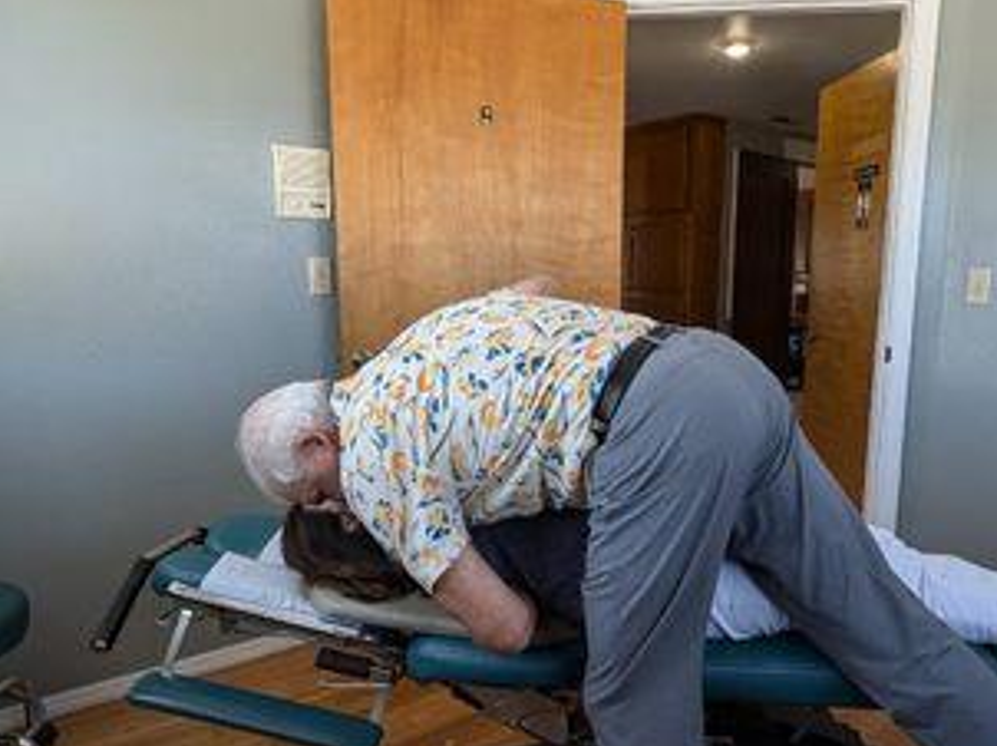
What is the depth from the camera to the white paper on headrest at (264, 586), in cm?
117.2
